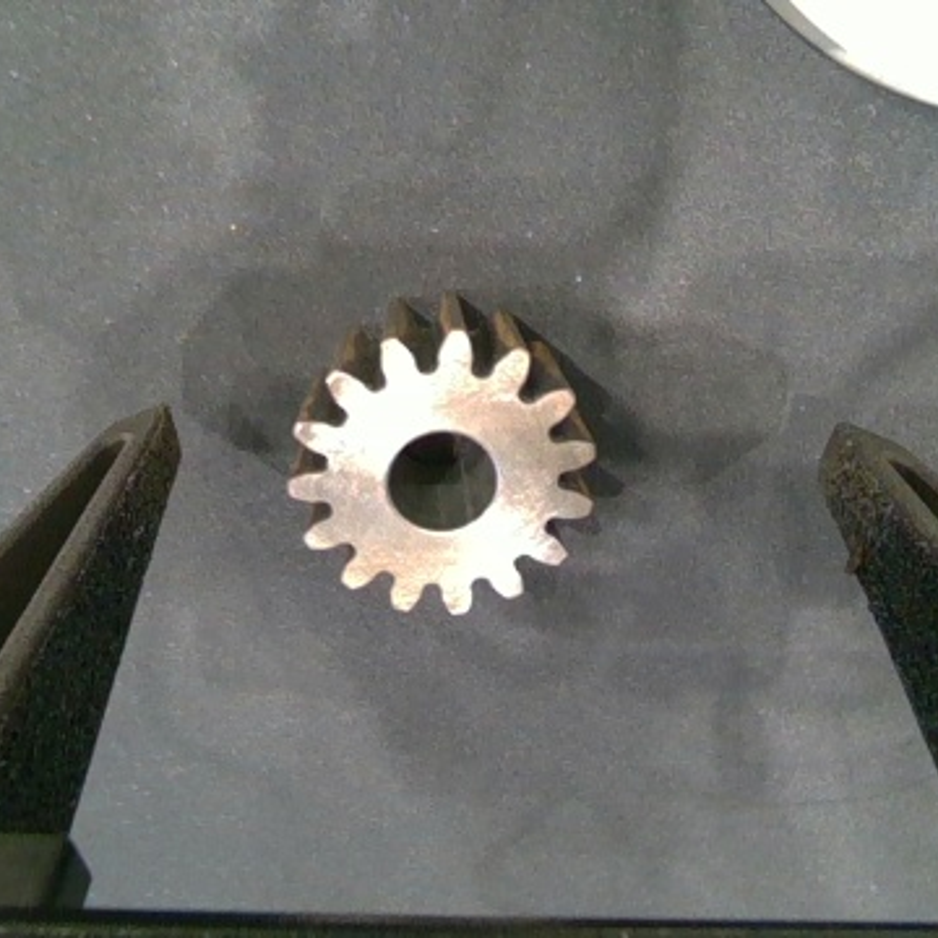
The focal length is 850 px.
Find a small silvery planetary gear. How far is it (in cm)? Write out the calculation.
Pixel: (415, 405)
Edge pixels: (313, 387), (552, 520)
Span in pixels = √((552 - 313)² + (520 - 387)²) = 274 px
Real span ≈ 3.9 cm
Distance from the camera = focal length × real span / span in pixels = 850 × 3.9 / 274 = 12.1 cm
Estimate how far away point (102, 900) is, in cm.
18.0
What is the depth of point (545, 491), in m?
0.12
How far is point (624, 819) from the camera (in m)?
0.18
